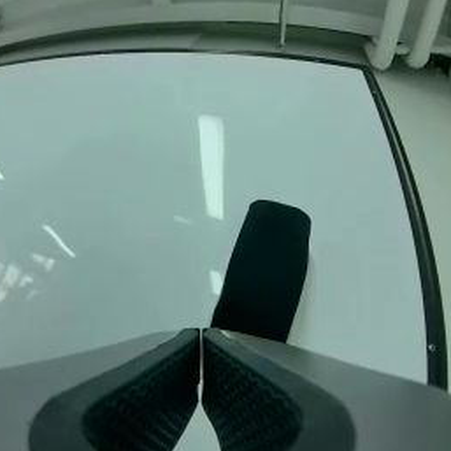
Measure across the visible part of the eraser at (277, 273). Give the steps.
Actual span ~ 5.4 cm
Edges: (230, 260), (305, 281)
Span in pixels = sqrt((305 - 230)**2 + (281 - 260)**2) = 78 px
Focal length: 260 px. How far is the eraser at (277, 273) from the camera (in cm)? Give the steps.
Depth = focal length * actual span / span in pixels = 260 * 5.4 / 78 = 18.0 cm
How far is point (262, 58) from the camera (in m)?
0.463
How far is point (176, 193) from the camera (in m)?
0.266
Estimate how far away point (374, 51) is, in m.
1.079
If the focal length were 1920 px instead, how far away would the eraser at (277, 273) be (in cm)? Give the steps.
Depth = focal length * actual span / span in pixels = 1920 * 5.4 / 78 = 132.9 cm
